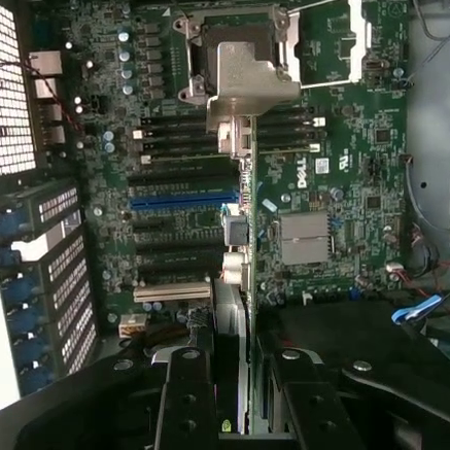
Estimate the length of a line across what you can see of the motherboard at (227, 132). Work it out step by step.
Physical size ≈ 30.3 cm
Endpoints: (49, 146), (405, 120)
Size in the image = √((405 - 49)² + (146 - 120)²) = 357 px
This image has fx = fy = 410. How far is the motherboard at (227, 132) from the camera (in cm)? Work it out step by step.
Distance from the camera = focal length × physical size / size in the image = 410 × 30.3 / 357 = 34.8 cm
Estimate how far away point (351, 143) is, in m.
0.351
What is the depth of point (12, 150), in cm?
27.3
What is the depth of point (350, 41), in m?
0.335
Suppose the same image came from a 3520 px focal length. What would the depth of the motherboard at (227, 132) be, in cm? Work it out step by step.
Distance from the camera = focal length × physical size / size in the image = 3520 × 30.3 / 357 = 298.8 cm
